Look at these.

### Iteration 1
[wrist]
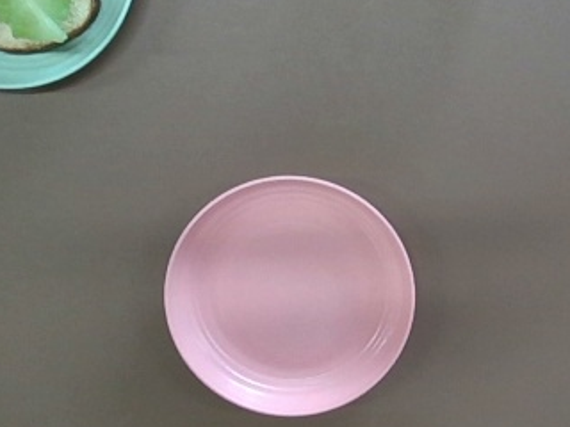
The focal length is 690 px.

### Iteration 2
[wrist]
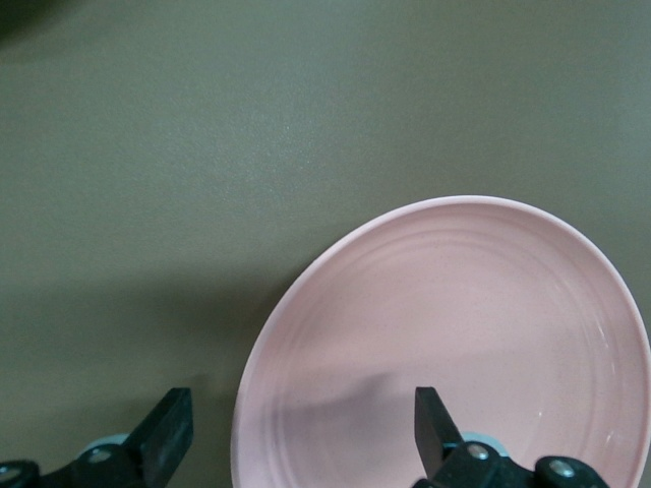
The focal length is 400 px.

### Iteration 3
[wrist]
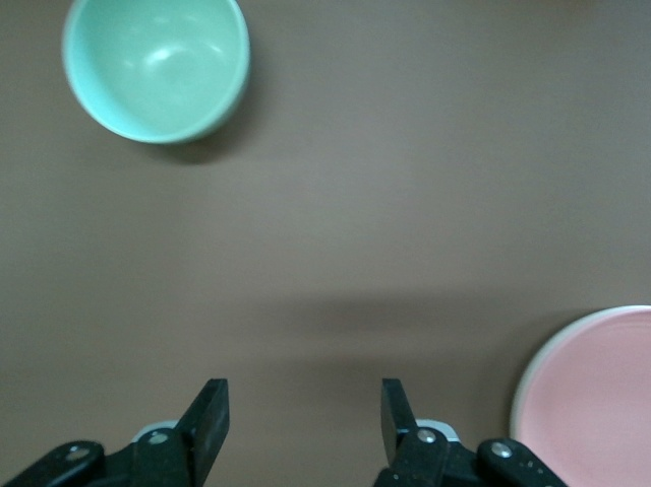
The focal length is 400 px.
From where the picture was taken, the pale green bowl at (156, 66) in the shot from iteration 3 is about 33 centimetres away.
